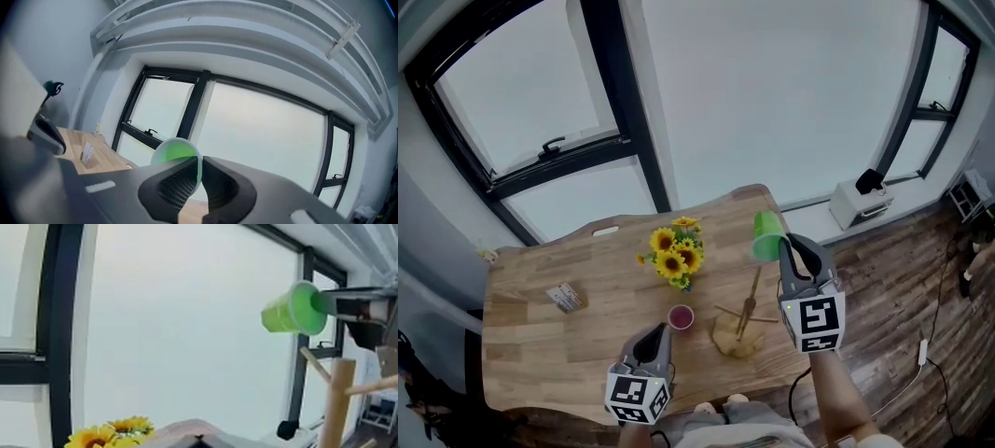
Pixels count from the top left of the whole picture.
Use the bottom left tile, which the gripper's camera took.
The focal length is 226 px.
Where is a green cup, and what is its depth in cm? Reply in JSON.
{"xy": [295, 310], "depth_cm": 27.1}
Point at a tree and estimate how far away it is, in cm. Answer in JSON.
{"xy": [337, 403], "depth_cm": 18.6}
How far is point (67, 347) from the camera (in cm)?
72.9
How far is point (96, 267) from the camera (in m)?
0.868
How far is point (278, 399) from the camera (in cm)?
164.0
